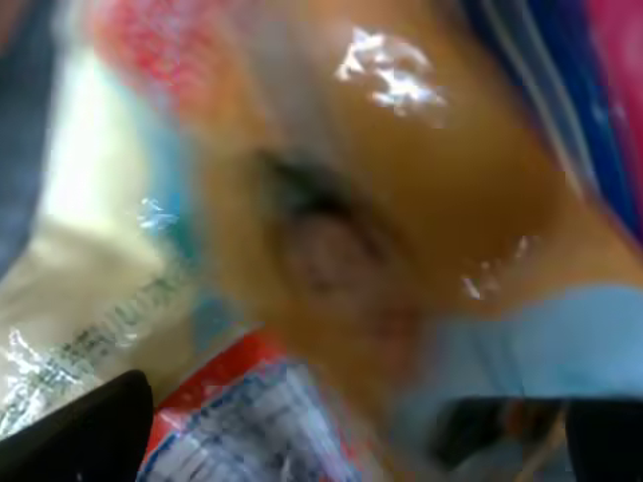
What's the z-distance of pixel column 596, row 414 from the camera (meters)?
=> 0.078 m
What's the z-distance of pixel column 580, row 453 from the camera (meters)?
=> 0.083 m
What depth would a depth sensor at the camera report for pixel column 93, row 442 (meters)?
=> 0.077 m
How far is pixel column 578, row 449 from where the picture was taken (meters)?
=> 0.083 m
